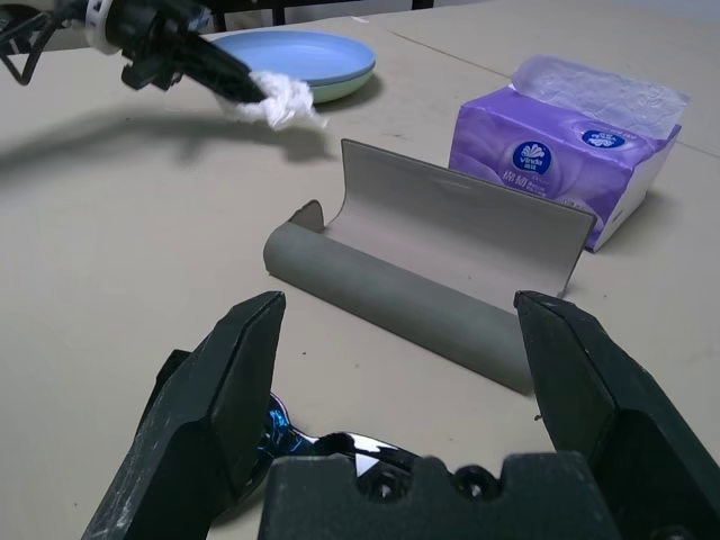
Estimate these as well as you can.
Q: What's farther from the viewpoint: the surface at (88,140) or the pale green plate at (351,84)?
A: pale green plate at (351,84)
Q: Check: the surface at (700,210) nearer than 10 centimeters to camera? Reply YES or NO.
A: NO
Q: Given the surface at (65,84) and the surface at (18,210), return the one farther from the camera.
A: surface at (65,84)
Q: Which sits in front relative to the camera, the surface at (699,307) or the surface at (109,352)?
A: surface at (109,352)
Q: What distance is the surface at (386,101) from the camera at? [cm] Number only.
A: 47.9
